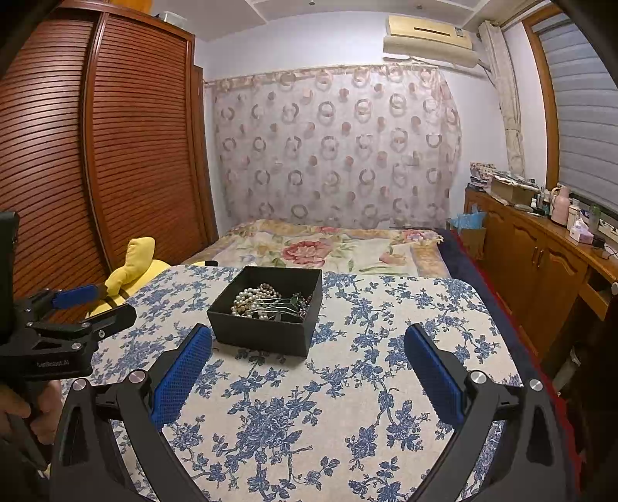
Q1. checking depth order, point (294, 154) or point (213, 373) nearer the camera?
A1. Point (213, 373).

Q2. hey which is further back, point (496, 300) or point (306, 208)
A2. Point (306, 208).

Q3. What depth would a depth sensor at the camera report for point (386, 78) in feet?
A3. 5.1 feet.

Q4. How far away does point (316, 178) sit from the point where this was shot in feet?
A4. 6.8 feet.

